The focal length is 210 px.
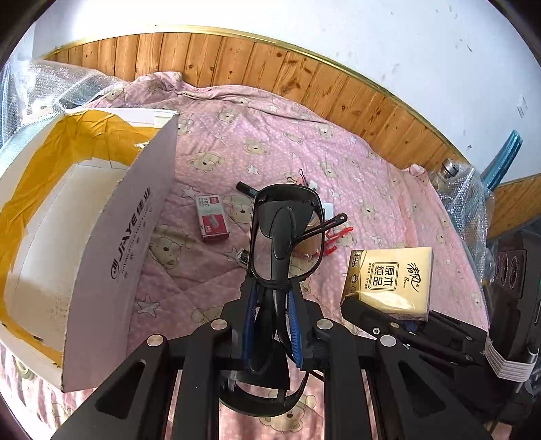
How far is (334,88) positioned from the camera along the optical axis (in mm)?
507

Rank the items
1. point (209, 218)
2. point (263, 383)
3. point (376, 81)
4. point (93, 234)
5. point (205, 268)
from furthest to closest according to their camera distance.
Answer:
point (376, 81) > point (209, 218) > point (205, 268) > point (93, 234) > point (263, 383)

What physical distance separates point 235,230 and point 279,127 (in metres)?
0.355

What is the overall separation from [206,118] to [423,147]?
739 millimetres

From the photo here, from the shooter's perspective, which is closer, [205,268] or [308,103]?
[205,268]

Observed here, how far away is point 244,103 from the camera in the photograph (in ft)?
1.730

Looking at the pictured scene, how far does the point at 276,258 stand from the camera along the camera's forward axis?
0.119 metres

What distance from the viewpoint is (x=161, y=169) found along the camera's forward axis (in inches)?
8.98

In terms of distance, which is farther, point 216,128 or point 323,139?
point 323,139

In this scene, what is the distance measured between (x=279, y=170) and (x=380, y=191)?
0.296m

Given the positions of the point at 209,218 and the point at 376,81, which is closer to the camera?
the point at 209,218

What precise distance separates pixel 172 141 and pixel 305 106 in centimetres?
46.0

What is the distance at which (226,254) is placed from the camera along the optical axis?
0.267 m

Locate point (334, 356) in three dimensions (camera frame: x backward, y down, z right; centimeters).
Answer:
(-5.8, 4.6, 2.2)

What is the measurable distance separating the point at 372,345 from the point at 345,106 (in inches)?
25.60

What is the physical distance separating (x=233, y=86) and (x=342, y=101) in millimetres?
321

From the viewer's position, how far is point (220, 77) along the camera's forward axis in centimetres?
49.6

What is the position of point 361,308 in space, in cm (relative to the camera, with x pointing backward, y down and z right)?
(-13.6, 6.5, 6.8)

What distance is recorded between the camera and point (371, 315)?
126 millimetres

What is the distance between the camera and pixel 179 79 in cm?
47.1

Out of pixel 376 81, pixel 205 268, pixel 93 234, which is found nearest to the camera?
pixel 93 234

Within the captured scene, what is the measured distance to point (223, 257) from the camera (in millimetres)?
262

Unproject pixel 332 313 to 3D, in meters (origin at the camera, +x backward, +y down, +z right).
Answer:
(-0.257, 0.127, 0.084)
